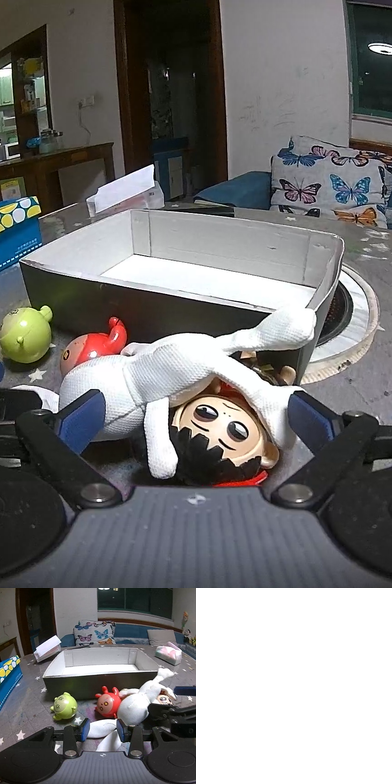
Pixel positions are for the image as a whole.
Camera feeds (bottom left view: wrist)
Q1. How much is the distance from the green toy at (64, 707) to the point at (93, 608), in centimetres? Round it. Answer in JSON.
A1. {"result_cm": 209}

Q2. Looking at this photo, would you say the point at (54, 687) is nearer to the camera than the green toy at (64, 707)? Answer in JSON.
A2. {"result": false}

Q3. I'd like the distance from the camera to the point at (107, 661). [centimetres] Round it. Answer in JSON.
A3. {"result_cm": 41}

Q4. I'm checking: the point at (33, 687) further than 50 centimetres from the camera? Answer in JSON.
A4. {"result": false}

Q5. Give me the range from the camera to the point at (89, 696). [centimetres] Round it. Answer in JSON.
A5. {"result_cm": 26}

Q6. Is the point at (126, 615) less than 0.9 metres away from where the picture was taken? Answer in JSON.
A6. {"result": false}

